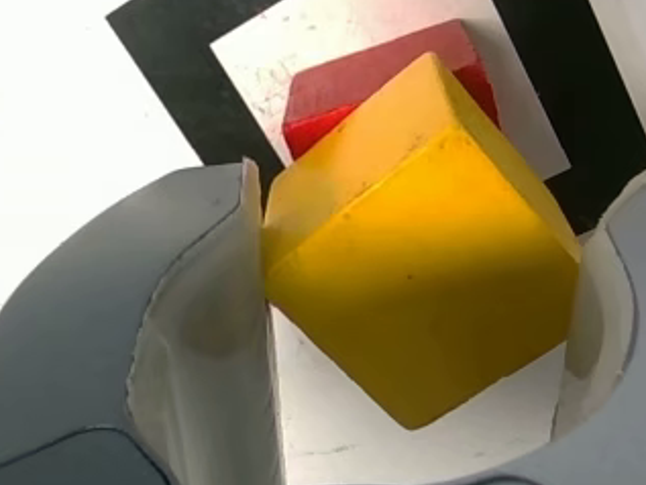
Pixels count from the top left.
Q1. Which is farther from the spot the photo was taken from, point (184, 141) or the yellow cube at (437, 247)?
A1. Point (184, 141)

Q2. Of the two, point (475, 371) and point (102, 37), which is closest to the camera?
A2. Point (475, 371)

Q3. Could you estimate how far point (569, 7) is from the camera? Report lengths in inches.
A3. About 7.1 in

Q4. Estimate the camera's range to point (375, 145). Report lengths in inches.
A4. About 4.9 in

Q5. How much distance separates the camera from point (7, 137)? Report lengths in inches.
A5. About 7.9 in

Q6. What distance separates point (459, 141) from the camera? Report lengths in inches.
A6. About 4.3 in

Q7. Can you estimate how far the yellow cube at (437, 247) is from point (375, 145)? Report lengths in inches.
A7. About 0.8 in

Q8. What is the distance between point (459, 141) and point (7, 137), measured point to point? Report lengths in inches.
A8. About 5.3 in

